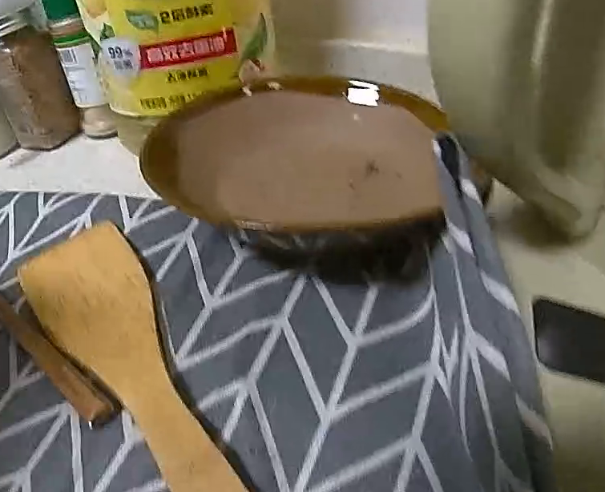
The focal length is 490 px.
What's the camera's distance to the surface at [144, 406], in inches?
5.5 inches
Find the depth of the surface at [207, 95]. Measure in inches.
9.4 inches
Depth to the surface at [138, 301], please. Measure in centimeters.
17.3 centimeters
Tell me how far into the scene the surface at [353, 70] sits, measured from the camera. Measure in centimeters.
28.4 centimeters
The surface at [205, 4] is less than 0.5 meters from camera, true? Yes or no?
Yes
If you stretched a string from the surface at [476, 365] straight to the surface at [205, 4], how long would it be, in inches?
7.7 inches
